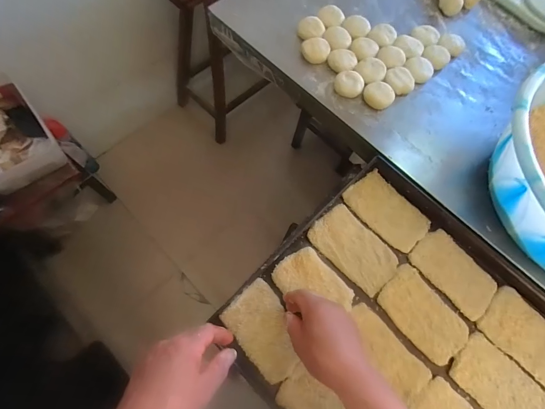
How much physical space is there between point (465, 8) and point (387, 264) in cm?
63.4

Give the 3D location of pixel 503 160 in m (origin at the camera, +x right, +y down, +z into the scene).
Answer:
(0.356, -0.067, 0.467)

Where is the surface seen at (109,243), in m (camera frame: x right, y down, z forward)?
(-0.663, 0.158, 1.234)

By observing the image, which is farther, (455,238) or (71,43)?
(71,43)

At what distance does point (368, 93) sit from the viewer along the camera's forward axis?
0.580 meters

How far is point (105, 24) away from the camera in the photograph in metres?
1.282

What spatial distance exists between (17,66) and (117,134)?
0.446m

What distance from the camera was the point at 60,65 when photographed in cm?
116.1

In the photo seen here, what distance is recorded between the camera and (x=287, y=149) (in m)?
1.481

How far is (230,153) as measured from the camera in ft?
4.848

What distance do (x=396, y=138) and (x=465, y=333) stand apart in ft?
1.128

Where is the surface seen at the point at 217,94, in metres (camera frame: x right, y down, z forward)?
(-0.234, -0.465, 1.282)

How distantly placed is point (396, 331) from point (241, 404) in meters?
0.275

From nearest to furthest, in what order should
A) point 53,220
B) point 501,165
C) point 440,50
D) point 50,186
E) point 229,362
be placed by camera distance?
point 229,362 < point 501,165 < point 440,50 < point 50,186 < point 53,220

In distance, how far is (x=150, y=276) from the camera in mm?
1206

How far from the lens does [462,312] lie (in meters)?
0.488

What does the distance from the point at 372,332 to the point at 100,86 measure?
4.635ft

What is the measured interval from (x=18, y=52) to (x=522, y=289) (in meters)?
1.518

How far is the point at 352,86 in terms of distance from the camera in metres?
0.577

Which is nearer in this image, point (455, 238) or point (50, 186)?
point (455, 238)

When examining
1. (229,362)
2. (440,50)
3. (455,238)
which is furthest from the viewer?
(440,50)

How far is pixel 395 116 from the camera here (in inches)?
23.28
